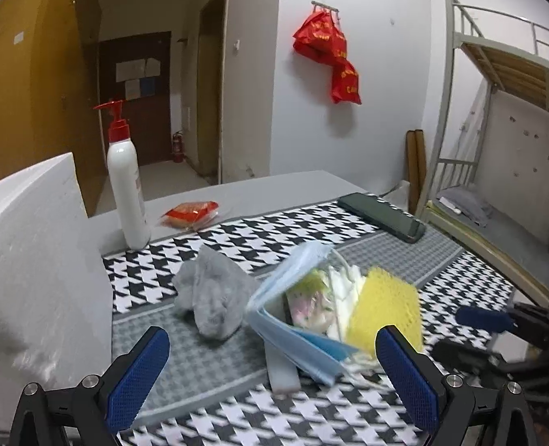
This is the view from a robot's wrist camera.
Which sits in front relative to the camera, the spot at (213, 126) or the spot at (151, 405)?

the spot at (151, 405)

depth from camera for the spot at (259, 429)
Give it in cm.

12.8 centimetres

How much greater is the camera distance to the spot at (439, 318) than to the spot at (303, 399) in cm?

6.9 centimetres

